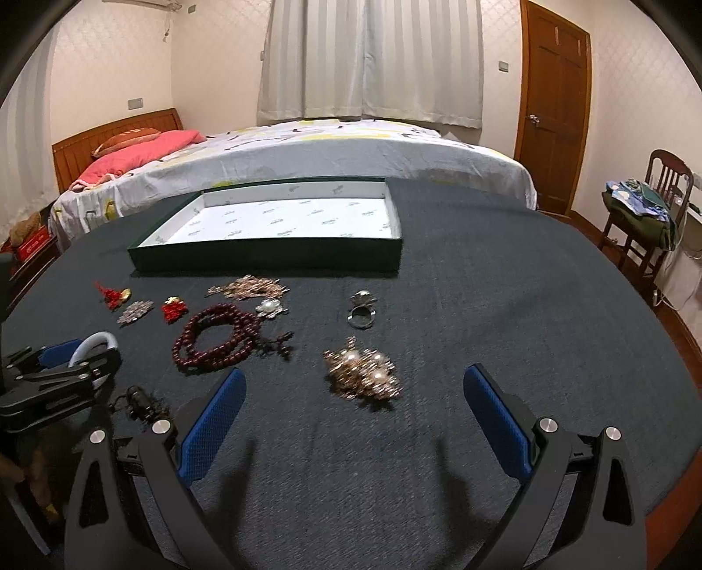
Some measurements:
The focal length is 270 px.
Prompt: Give me the range from the camera to the point at (472, 128). No need to be exact.
Response: 1.65 meters

Prompt: How far away does the point at (155, 234) sit from the point where this was shot? No need to be exact.
Response: 0.30 meters

Prompt: How far apart are the point at (155, 234) and the point at (346, 84) in real space, point to point? No need to be exact.
Response: 1.84 meters

Prompt: distance camera the point at (491, 310)
No need to be exact.
Response: 0.21 meters

Prompt: Please identify which of the point at (324, 514) and the point at (531, 340) is nearest the camera.
Response: The point at (324, 514)

Prompt: The point at (380, 507) vs the point at (346, 84): is the first one farther from the camera? Return a boolean.
Response: False

Prompt: Please determine how far apart the point at (380, 507) and the point at (491, 310) are. No need to be exact.
Response: 0.18 meters

